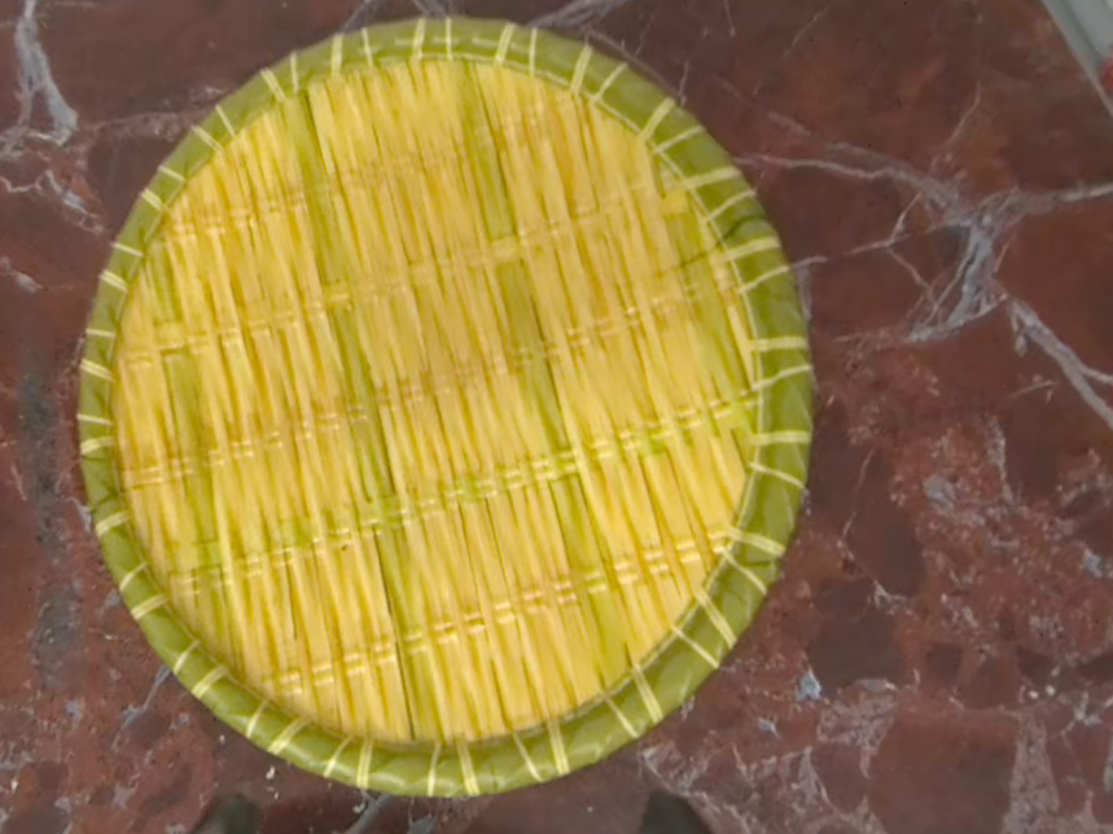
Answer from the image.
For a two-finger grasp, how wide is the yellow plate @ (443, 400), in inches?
Probably around 7.2 in.
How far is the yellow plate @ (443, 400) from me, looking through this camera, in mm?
About 232 mm.
